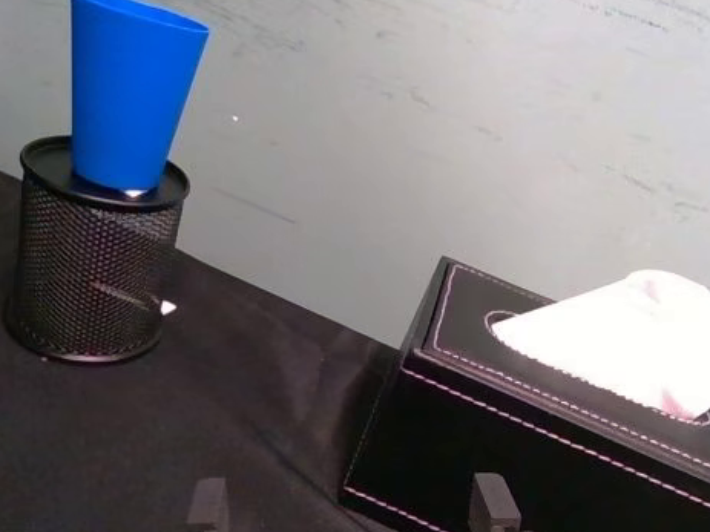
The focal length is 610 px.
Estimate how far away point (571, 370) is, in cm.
28.6
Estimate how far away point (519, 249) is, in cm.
64.3
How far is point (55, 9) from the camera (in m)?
0.72
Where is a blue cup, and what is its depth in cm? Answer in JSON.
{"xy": [138, 51], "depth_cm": 25.8}
